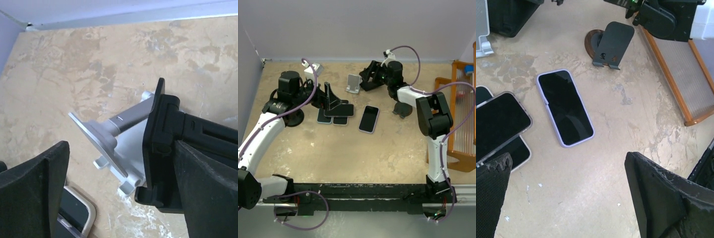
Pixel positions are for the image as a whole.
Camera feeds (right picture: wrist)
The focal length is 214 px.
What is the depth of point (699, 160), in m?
0.561
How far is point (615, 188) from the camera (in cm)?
43.0
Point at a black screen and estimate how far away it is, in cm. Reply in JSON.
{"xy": [564, 107], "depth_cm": 41.5}
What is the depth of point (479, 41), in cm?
35.6
